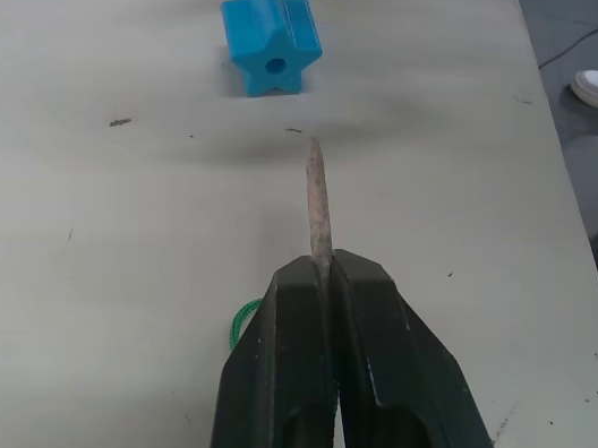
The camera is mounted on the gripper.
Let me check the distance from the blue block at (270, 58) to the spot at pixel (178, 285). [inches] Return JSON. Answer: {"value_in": 3.2}
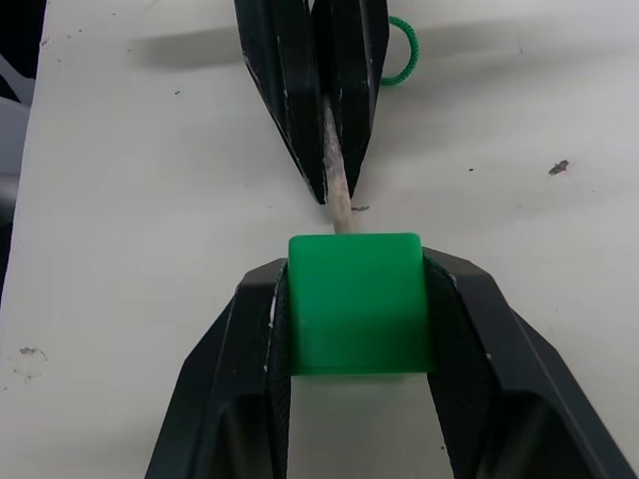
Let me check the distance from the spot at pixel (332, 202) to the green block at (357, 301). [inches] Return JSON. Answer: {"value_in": 1.2}
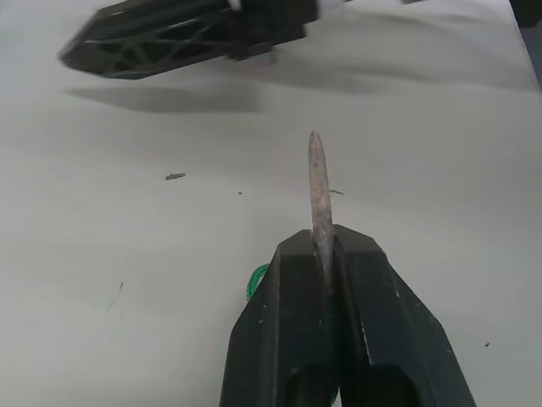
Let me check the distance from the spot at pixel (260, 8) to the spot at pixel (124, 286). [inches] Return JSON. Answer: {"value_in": 4.4}
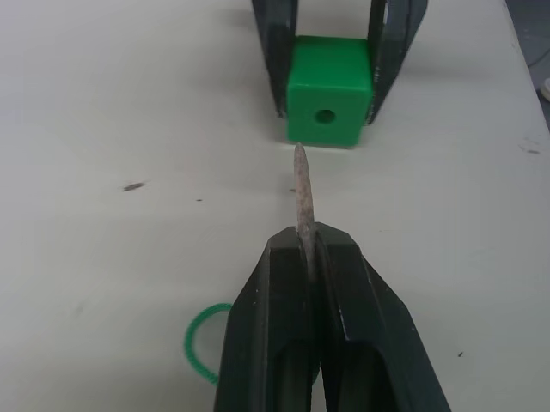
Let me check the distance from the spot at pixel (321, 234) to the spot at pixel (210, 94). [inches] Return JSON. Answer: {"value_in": 3.5}
